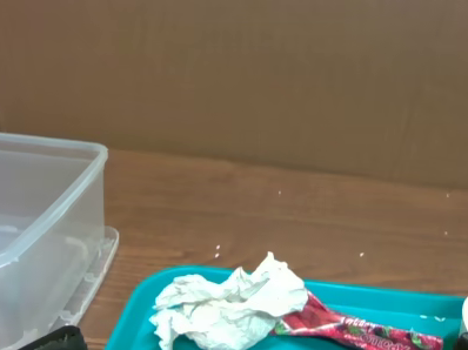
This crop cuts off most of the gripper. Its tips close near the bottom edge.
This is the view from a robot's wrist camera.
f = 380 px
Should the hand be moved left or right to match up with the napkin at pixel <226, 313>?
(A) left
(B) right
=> A
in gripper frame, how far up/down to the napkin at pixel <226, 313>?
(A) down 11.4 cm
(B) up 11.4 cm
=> A
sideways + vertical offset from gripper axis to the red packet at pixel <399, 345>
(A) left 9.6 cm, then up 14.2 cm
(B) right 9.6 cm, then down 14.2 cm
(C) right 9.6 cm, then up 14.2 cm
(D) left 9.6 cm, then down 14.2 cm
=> B
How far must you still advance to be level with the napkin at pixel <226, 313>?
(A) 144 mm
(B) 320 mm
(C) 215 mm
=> A
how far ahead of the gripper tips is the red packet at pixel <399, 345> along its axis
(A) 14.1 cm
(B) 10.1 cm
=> A
